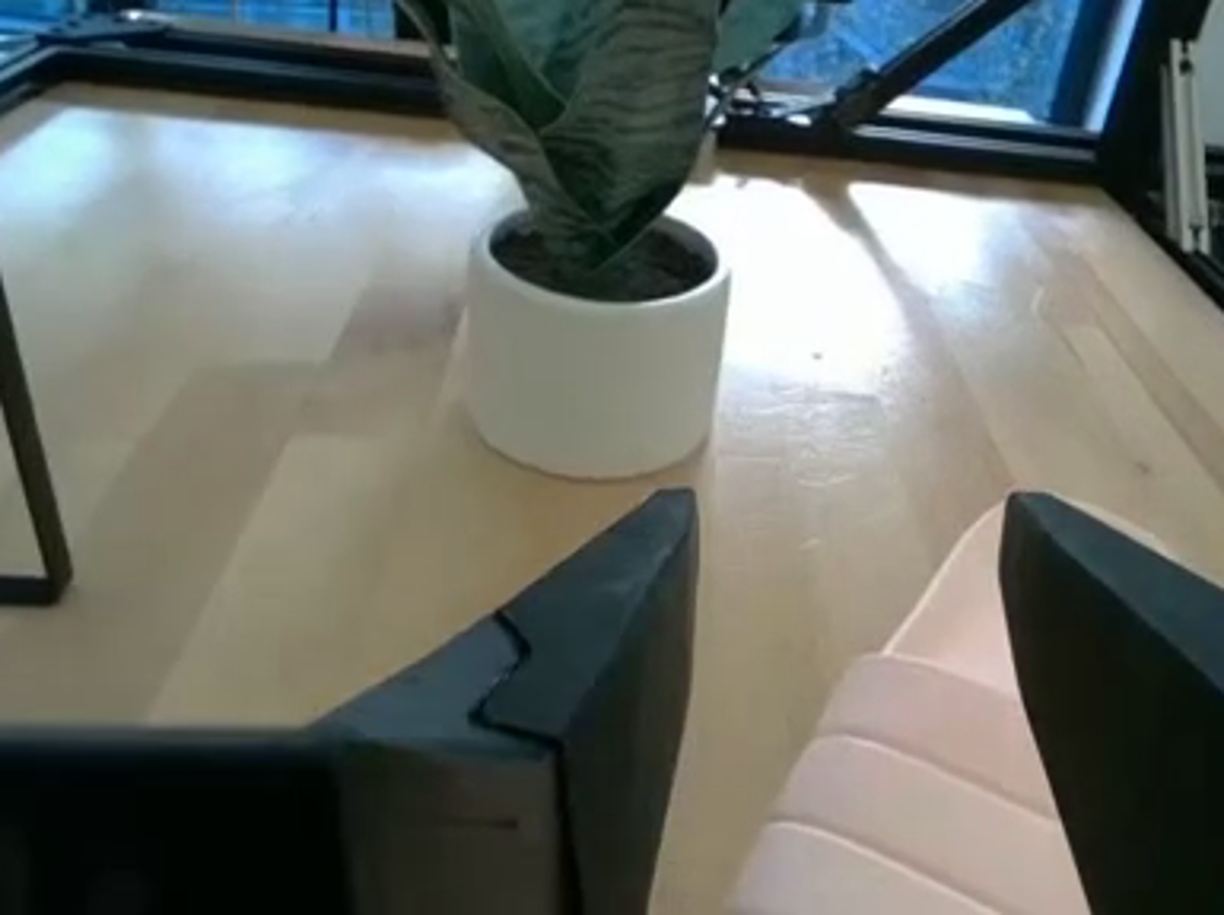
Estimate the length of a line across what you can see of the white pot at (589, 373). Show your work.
Actual size ~ 9.6 cm
Edges: (464, 344), (718, 349)
Size in the image = sqrt((718 - 464)**2 + (349 - 344)**2) = 254 px
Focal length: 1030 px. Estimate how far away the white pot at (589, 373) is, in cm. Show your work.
Depth = focal length * actual size / size in the image = 1030 * 9.6 / 254 = 38.9 cm
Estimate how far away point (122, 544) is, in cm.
32.4
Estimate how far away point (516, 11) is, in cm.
34.5
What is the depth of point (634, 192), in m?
0.354
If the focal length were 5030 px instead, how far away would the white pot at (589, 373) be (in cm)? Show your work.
Depth = focal length * actual size / size in the image = 5030 * 9.6 / 254 = 190.1 cm
